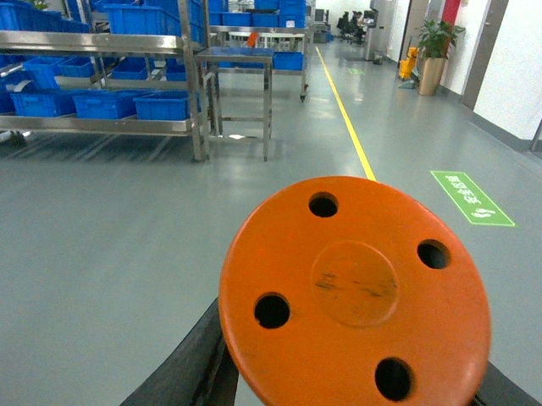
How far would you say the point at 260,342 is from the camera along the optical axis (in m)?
0.07

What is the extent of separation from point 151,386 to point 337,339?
4.0 cm

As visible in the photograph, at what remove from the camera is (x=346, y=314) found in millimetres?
76

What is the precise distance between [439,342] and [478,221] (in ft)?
7.60

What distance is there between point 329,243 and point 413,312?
2.5 centimetres

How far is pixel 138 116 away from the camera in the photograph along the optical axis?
2414 mm

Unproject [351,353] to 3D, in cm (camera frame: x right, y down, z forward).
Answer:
(1.6, 3.1, 7.4)

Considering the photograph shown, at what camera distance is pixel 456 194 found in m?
2.35

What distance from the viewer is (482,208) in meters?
2.19

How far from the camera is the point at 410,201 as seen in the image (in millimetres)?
78

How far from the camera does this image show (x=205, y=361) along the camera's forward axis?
7.3cm

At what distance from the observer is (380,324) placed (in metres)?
0.07

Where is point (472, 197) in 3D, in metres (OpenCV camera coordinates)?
(1.338, -0.096, 2.326)

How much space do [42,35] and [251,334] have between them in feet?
9.10

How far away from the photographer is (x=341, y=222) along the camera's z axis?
77mm

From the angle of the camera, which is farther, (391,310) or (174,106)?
(174,106)

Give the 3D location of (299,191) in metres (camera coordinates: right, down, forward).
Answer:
(0.005, -0.004, 0.076)

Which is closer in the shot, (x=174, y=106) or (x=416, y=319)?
(x=416, y=319)

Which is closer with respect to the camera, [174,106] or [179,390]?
[179,390]

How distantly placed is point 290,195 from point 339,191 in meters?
0.01
